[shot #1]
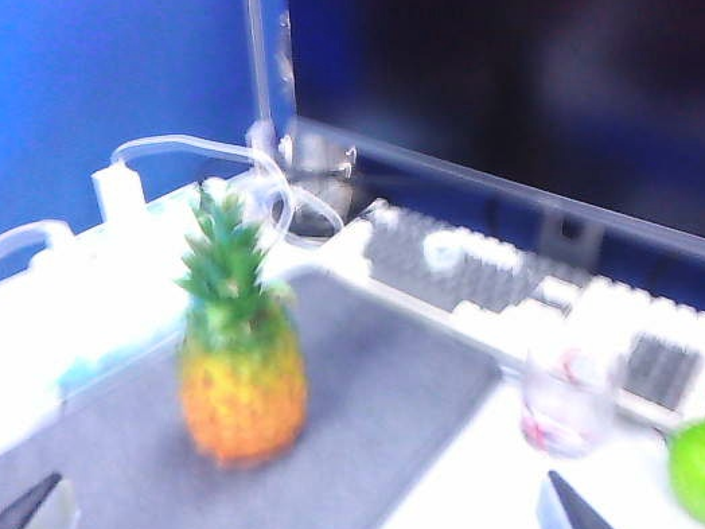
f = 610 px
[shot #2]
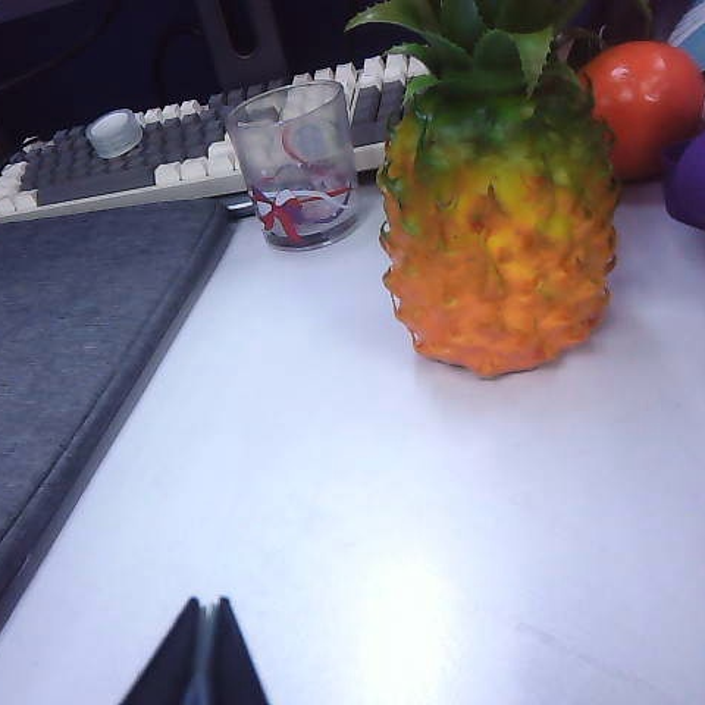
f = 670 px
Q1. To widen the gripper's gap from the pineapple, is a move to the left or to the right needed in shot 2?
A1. left

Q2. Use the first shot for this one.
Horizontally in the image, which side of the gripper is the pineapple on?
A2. left

